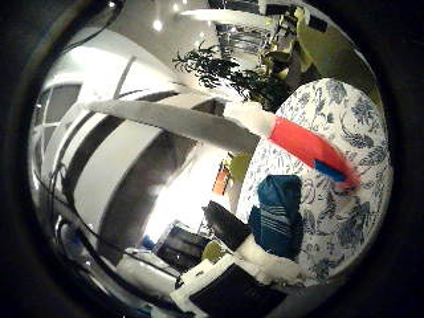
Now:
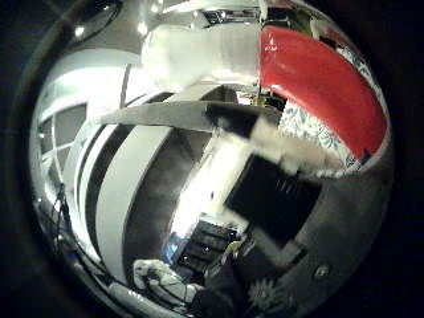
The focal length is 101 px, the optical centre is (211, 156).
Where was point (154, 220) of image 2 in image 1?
[130, 219]
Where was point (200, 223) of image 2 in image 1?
[175, 229]
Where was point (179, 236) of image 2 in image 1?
[153, 239]
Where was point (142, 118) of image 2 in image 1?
[134, 115]
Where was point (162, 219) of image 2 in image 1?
[137, 219]
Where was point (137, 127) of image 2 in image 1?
[127, 122]
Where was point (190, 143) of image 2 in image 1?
[175, 146]
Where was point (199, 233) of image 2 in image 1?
[173, 239]
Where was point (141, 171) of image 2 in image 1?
[125, 167]
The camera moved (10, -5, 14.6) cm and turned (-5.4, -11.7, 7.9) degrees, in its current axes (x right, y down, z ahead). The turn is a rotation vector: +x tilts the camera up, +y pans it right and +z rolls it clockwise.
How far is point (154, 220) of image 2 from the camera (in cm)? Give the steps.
Same point in image 1: (130, 219)
Lens distortion: too large to triangulate
Depth ≈ 198.6 cm
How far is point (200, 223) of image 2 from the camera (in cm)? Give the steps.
Same point in image 1: (175, 229)
Lens distortion: too large to triangulate
Depth ≈ 349.8 cm
